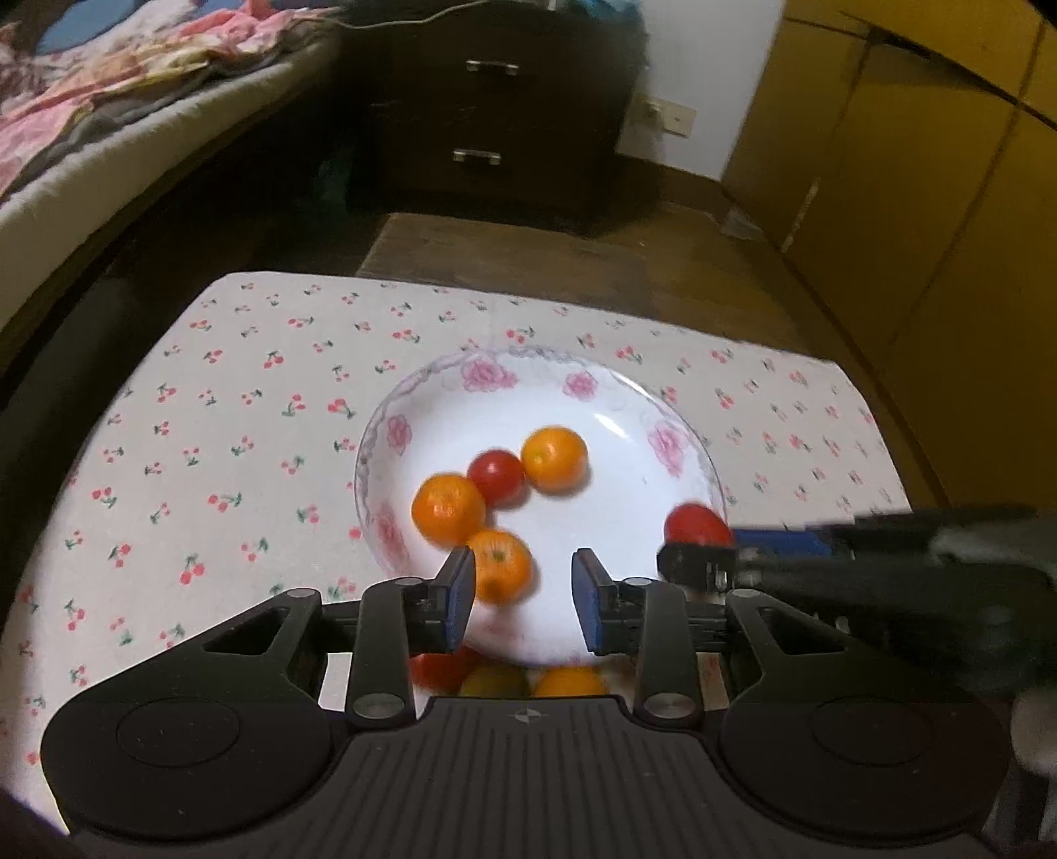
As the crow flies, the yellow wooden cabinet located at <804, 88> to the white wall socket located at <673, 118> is 0.417 m.
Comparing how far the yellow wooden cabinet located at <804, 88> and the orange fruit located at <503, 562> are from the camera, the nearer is the orange fruit.
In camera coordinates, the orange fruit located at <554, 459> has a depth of 0.246 m.
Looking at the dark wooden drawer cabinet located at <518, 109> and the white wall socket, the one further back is the white wall socket.
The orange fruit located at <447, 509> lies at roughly 0.215 m from the camera.
